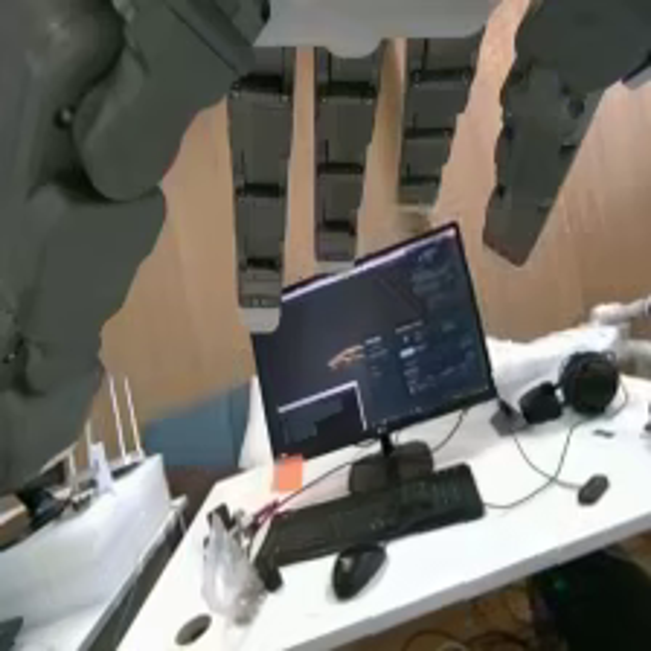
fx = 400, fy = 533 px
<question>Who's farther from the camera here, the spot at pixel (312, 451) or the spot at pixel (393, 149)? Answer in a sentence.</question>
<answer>Of the two, the spot at pixel (312, 451) and the spot at pixel (393, 149), the farther is the spot at pixel (393, 149).</answer>
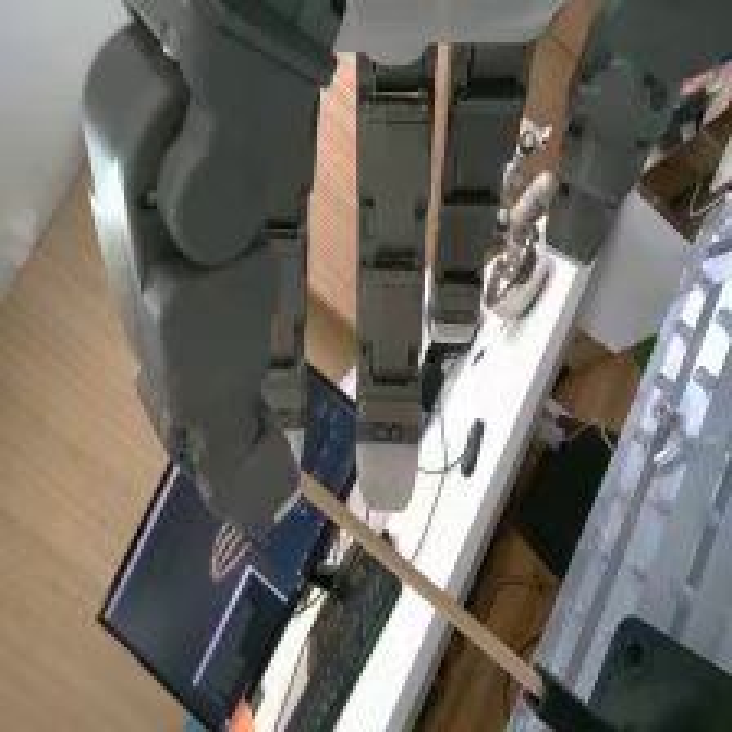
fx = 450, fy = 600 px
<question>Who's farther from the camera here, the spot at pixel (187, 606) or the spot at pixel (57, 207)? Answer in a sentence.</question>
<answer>Of the two, the spot at pixel (187, 606) and the spot at pixel (57, 207), the farther is the spot at pixel (57, 207).</answer>
